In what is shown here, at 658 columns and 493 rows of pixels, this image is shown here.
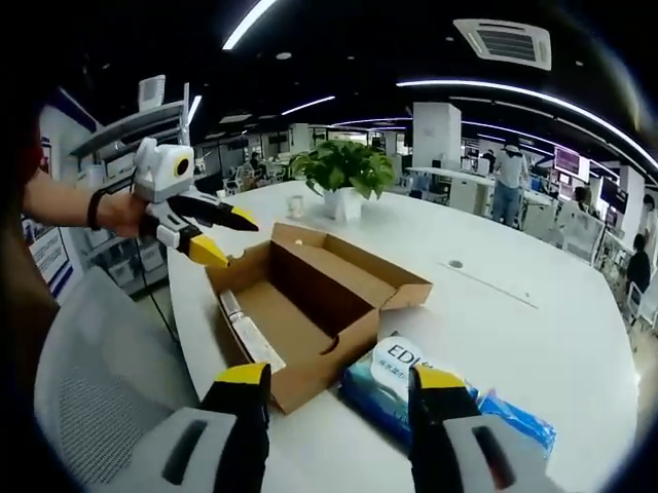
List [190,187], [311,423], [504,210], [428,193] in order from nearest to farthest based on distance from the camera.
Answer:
[311,423], [190,187], [504,210], [428,193]

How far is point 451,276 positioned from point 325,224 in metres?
0.474

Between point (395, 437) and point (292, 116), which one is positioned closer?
point (395, 437)

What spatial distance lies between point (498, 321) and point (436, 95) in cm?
556.9

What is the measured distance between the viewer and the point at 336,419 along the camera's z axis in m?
0.207

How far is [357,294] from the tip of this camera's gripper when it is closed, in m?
0.145

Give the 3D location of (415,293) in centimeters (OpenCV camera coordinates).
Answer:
(11.0, 4.0, 29.7)

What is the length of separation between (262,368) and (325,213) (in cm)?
84.4

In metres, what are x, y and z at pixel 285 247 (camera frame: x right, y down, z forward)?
(-0.102, -0.035, 0.401)

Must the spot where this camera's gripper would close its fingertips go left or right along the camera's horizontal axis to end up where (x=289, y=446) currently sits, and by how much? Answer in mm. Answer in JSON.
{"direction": "left", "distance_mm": 67}

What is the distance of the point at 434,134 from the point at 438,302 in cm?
541.7

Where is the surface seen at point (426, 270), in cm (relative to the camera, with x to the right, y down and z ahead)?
(20.6, 1.2, 48.5)

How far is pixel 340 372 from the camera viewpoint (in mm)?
245

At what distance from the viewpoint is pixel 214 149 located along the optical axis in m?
4.830

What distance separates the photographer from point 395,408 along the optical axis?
17.3 cm

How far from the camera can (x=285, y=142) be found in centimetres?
585.0

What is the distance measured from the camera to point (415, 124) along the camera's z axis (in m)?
4.338

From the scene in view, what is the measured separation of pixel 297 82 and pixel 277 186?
3.548 metres

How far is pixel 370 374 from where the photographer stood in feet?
0.665

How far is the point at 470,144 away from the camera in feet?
15.956

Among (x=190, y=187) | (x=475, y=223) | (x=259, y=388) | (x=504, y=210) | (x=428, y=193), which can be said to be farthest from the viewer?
(x=428, y=193)

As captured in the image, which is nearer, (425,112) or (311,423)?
(311,423)

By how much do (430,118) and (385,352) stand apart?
18.767 feet

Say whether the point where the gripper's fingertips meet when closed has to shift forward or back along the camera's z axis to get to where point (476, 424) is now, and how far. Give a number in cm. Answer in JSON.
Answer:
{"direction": "back", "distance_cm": 8.3}

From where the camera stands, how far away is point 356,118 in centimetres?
533.6

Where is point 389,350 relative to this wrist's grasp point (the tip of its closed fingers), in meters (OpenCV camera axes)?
(0.045, 0.041, 0.100)
